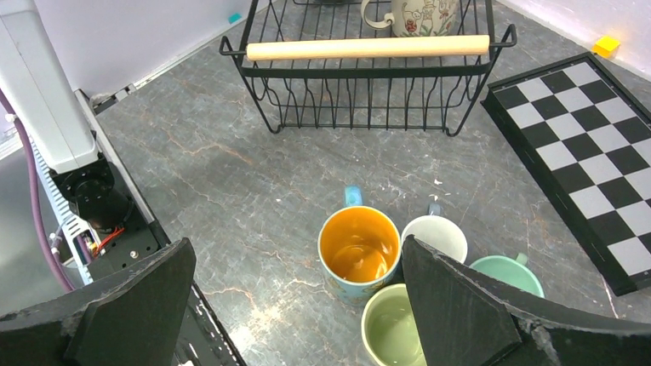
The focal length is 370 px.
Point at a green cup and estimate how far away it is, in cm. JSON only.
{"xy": [505, 268], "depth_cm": 40.5}
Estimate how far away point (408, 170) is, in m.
0.532
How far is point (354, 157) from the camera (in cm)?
55.4
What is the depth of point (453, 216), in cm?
49.2
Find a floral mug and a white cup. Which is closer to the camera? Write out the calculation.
Floral mug: at (419, 17), depth ≈ 56.4 cm
White cup: at (431, 229), depth ≈ 41.2 cm
Compare the depths: 41.2 < 56.4
Answer: white cup
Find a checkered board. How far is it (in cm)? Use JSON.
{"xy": [582, 132], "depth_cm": 47.8}
